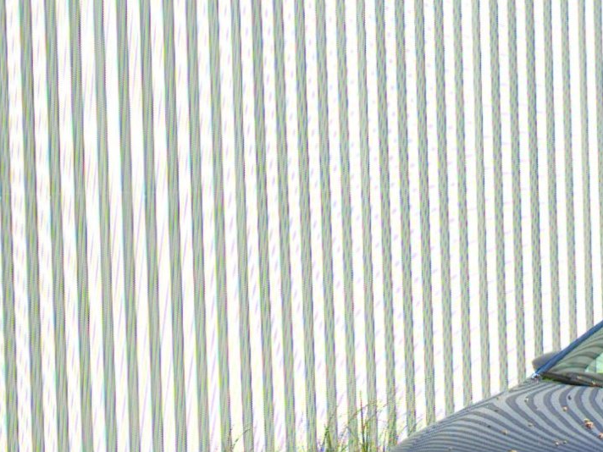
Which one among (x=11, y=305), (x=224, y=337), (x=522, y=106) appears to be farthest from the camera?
(x=522, y=106)

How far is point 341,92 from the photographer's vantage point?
1485 centimetres

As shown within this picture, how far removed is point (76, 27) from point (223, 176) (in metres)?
1.13

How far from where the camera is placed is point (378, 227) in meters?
15.0

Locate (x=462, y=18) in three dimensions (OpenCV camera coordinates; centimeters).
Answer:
(86, -110, 1549)

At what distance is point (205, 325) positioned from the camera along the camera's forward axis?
558 inches

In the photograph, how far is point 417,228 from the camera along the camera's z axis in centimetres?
1521

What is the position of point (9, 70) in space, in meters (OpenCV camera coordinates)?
(-1.33, -0.70, 13.35)

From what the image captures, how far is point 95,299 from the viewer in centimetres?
1372

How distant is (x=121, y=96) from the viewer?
13811mm

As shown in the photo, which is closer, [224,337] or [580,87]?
[224,337]

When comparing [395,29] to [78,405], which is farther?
[395,29]

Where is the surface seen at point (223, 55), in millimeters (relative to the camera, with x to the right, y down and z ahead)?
(-385, -833, 14279)

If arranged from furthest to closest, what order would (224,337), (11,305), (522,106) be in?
(522,106)
(224,337)
(11,305)

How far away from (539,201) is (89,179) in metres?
3.21

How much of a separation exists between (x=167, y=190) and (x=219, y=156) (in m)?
0.37

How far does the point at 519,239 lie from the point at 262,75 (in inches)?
83.1

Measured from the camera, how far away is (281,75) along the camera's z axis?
1457cm

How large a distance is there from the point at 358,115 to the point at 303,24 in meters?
0.58

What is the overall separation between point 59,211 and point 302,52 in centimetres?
180

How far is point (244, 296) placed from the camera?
47.2 ft

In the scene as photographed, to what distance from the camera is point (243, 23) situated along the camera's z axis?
14348 millimetres
